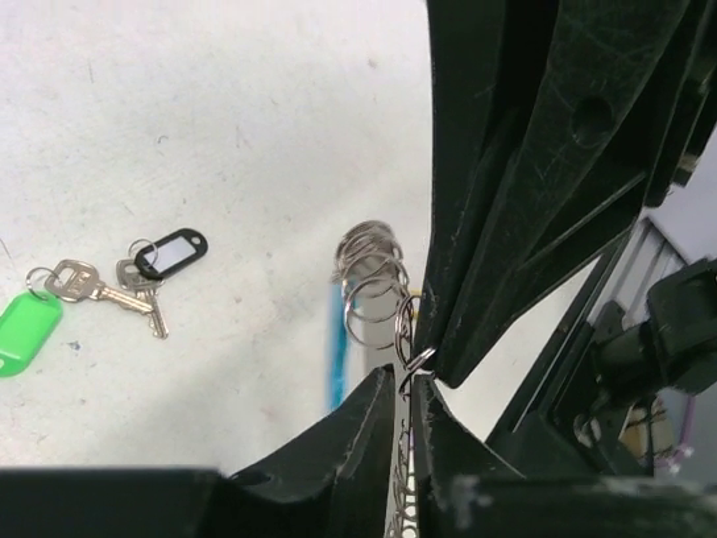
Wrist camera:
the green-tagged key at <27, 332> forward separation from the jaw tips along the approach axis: 0.076m.
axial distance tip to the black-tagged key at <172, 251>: 0.153m.
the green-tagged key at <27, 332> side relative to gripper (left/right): Left.
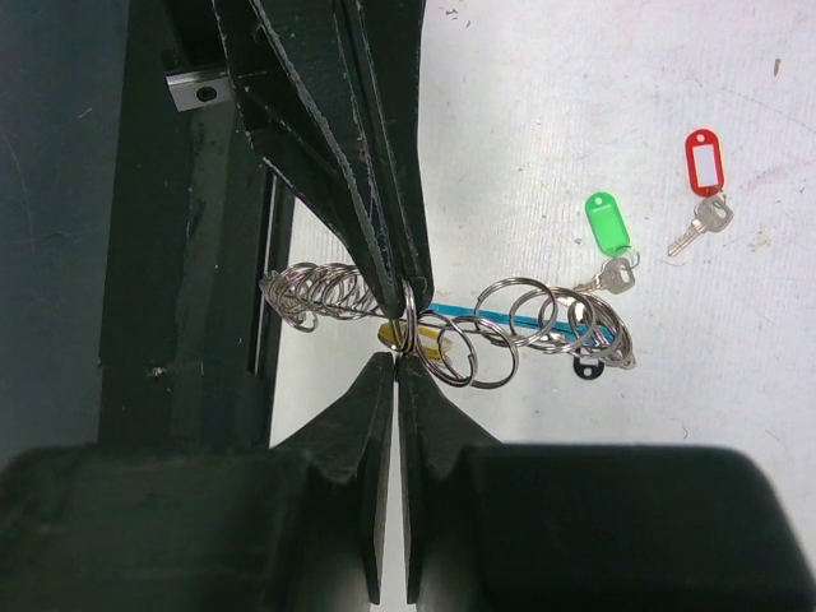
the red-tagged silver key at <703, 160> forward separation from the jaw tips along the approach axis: 0.232m.
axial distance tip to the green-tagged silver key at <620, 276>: 0.173m.
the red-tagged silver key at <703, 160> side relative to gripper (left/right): Right.
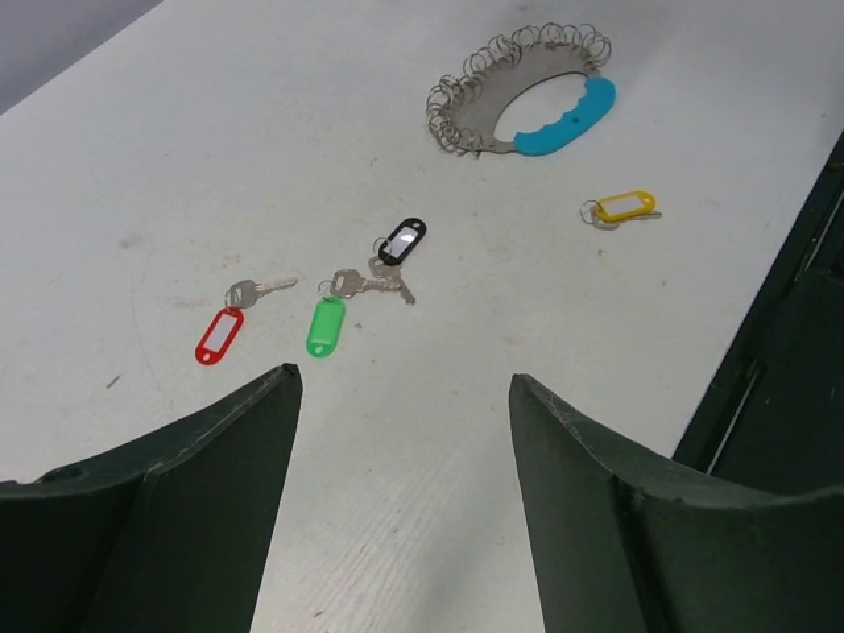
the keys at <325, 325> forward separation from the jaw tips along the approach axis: 0.157m.
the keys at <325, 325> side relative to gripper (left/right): Left.
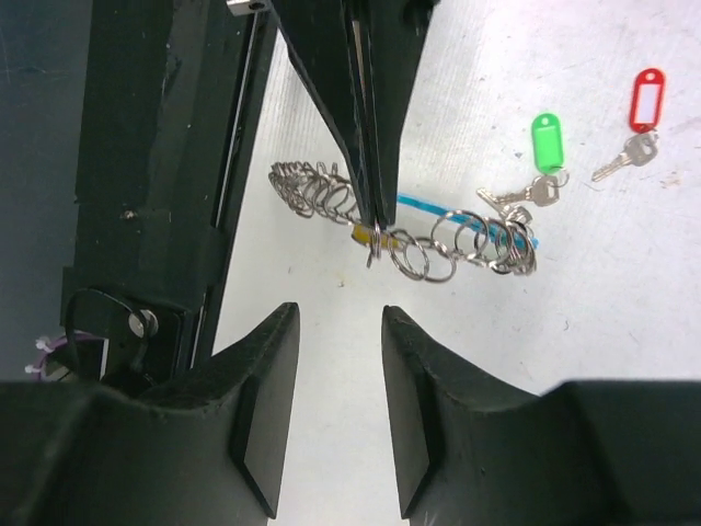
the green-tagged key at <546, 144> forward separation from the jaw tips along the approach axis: 0.222m.
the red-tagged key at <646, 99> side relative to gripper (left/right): Right.
